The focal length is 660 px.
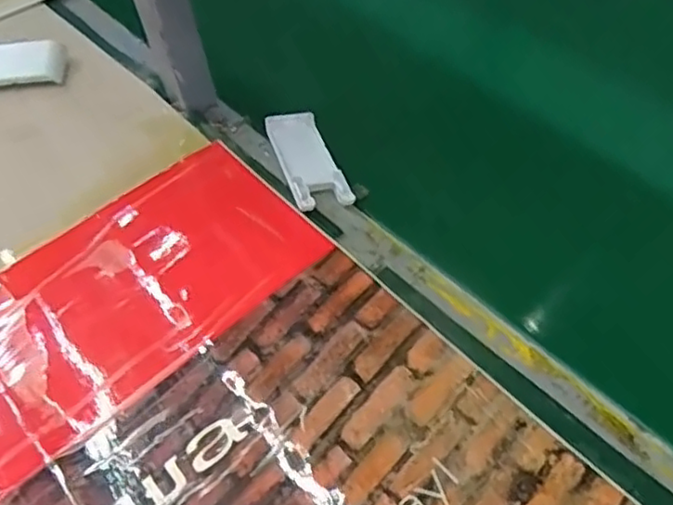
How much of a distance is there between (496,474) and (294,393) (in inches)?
4.73

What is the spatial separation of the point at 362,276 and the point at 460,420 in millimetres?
112

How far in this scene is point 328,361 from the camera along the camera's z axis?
1.290 feet

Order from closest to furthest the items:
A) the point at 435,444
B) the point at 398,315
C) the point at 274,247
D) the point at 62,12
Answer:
the point at 435,444 < the point at 398,315 < the point at 274,247 < the point at 62,12

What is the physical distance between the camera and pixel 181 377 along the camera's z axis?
1.299 feet

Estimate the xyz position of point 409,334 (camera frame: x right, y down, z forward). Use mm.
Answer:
(45, 50, 400)

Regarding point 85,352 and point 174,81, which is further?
point 174,81

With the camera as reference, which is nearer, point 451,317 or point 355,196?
point 451,317

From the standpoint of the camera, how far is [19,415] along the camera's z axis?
1.279ft

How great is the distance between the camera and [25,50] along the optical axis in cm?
56.3

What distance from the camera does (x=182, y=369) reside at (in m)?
0.398

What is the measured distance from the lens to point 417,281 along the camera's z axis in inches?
16.78

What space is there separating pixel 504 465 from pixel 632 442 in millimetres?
73

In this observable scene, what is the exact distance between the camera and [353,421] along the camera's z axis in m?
0.372

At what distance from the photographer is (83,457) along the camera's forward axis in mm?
375

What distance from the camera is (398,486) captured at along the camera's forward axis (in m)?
0.351

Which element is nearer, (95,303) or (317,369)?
(317,369)

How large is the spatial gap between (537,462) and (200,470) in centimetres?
18.3

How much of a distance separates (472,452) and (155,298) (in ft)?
0.716

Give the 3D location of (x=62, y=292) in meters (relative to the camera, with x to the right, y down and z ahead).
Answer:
(-0.181, 0.027, 0.439)

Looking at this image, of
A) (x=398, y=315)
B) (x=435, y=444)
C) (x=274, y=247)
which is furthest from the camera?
(x=274, y=247)

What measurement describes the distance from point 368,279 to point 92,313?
7.09 inches

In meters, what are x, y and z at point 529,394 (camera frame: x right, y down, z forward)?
(0.111, 0.082, 0.377)
